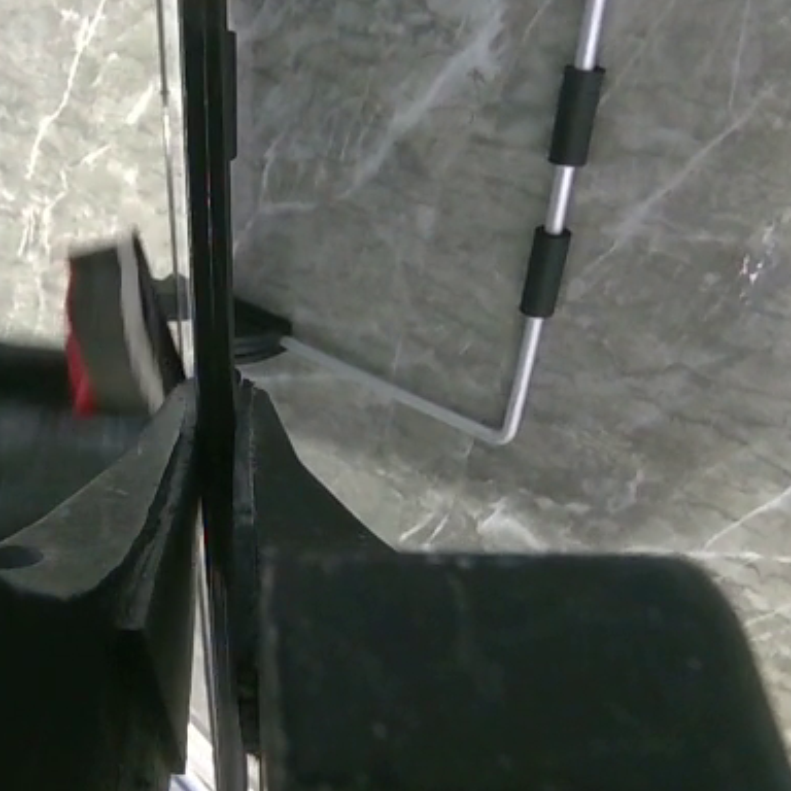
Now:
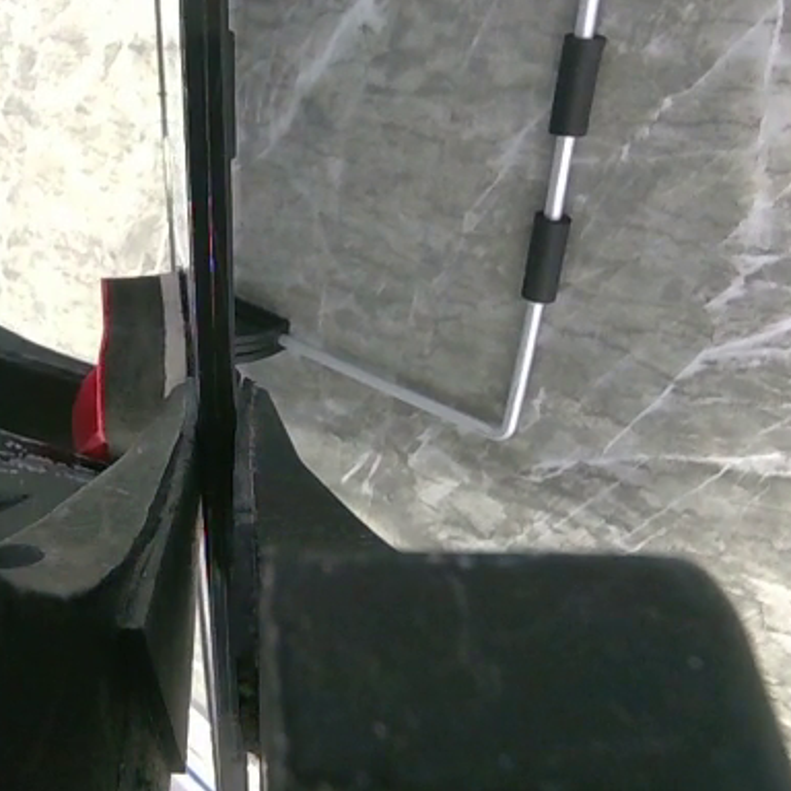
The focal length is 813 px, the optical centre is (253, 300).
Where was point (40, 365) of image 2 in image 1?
moved
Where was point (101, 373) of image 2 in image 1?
moved
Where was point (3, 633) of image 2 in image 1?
on the gripper
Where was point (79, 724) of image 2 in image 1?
on the gripper
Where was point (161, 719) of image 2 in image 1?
on the gripper
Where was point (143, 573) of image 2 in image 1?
on the gripper
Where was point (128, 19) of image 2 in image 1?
hidden
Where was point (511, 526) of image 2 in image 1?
hidden
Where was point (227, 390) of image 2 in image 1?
on the gripper
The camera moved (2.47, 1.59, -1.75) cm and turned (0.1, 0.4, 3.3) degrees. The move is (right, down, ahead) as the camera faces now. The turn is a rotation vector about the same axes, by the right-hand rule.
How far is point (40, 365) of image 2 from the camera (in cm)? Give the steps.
Same point in image 1: it moved, so can't triangulate
Depth by eye ≈ 17.8 cm
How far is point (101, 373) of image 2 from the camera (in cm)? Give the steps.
Same point in image 1: it moved, so can't triangulate
Depth by eye ≈ 15.7 cm
